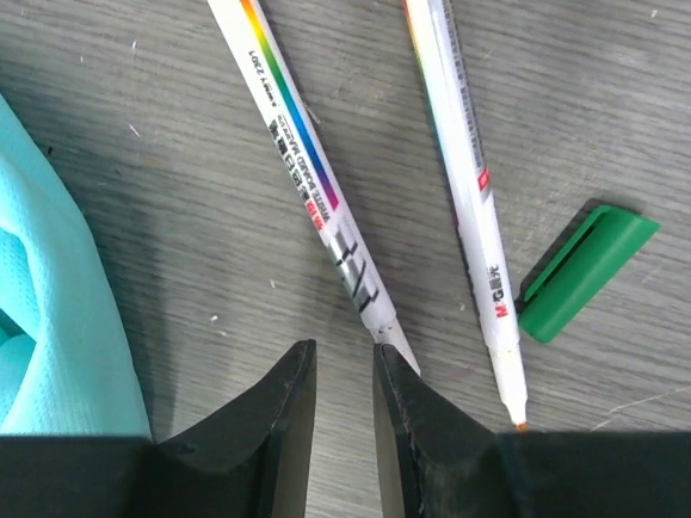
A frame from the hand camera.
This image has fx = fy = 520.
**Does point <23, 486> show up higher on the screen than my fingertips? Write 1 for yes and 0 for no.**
0

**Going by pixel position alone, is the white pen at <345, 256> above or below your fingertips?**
above

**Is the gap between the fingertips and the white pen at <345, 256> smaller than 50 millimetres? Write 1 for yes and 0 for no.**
1

